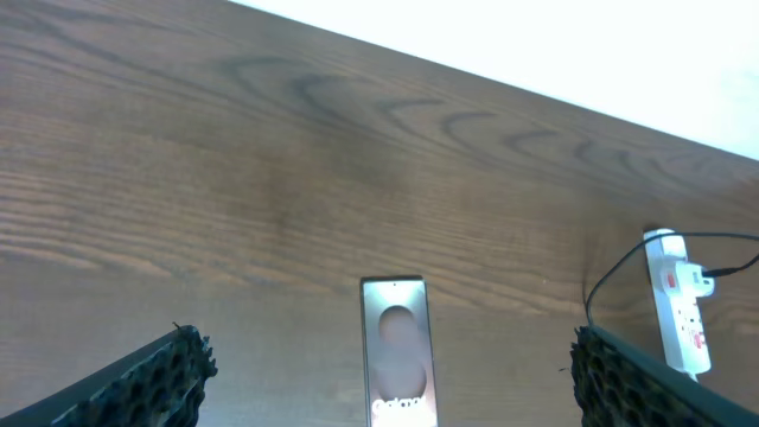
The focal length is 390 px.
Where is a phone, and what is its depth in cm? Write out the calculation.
Location: (399, 373)
Edges: (364, 354), (431, 350)
Apparent size = √((431 − 364)² + (354 − 350)²) = 67 px
True size ≈ 7.7 cm
Depth = focal length × true size / apparent size = 390 × 7.7 / 67 = 44.8 cm
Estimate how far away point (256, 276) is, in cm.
39.8
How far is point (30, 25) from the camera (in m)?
0.40
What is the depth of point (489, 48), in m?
0.54
